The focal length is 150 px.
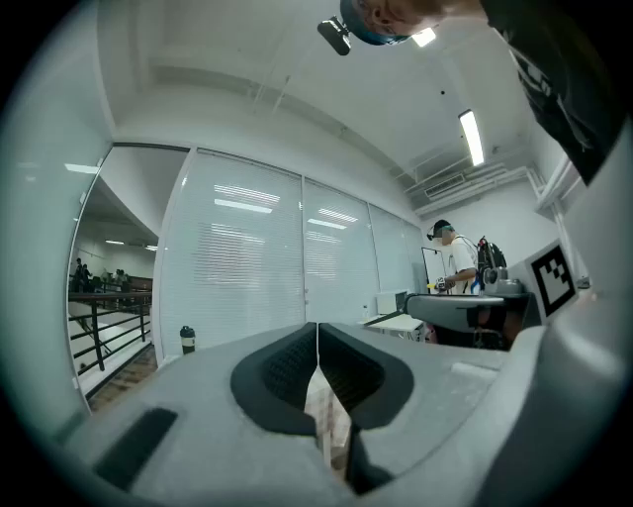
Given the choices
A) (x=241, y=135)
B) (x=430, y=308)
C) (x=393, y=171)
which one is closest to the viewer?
(x=430, y=308)

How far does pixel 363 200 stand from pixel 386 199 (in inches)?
31.36

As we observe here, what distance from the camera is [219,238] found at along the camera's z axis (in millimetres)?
1007

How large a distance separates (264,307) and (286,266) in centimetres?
37.8

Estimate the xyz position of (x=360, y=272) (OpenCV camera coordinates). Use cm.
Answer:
(51.5, 24.9, 173.1)

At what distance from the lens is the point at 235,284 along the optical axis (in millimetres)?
1005

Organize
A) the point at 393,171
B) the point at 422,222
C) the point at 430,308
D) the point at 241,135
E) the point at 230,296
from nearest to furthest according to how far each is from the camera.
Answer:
the point at 430,308
the point at 230,296
the point at 241,135
the point at 393,171
the point at 422,222

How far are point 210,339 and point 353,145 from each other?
11.245 ft

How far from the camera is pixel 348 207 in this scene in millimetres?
1911

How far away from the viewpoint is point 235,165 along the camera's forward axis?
1.191m

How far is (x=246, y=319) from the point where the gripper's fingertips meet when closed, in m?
1.111

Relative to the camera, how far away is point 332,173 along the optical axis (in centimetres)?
189.9

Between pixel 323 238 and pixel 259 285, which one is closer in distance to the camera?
pixel 259 285

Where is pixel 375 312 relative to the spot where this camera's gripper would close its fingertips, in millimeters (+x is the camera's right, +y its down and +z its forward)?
(721, 708, 1623)

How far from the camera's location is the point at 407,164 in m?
2.644

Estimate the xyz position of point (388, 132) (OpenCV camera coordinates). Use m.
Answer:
(1.198, -2.029, 1.984)

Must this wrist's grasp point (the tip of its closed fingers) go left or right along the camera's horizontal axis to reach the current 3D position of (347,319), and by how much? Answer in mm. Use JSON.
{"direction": "right", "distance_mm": 310}

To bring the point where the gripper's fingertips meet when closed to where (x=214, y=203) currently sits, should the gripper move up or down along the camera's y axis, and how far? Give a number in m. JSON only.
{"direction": "up", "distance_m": 0.443}

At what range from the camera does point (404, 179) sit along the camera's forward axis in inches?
125.88

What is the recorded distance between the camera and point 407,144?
2.164 meters

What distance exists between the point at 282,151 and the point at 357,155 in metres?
1.602

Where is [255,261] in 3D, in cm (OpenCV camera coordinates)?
(-48.6, 7.9, 112.4)

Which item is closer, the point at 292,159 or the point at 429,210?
the point at 292,159

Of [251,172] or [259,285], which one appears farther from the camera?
[251,172]

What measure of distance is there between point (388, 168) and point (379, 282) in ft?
8.881

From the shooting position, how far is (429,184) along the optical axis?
9.888 feet

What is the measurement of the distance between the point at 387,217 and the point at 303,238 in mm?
1790
